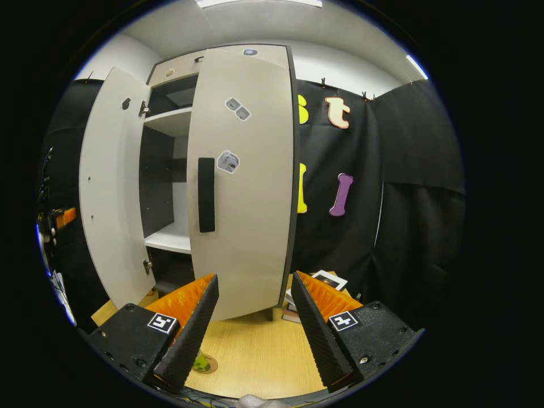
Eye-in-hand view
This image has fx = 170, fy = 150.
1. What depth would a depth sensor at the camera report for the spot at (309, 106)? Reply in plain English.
About 37.6 inches from the camera.
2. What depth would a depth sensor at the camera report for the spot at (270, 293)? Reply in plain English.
About 17.2 inches from the camera.
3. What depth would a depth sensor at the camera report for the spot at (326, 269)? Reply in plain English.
About 42.7 inches from the camera.
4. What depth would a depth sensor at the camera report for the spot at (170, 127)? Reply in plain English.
About 18.8 inches from the camera.
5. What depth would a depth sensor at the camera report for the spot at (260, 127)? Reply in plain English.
About 14.0 inches from the camera.
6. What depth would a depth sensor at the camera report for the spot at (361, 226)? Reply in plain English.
About 42.1 inches from the camera.
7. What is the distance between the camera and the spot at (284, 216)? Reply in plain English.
About 16.7 inches.
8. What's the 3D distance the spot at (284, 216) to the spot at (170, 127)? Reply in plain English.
Best guess: 21.0 inches.
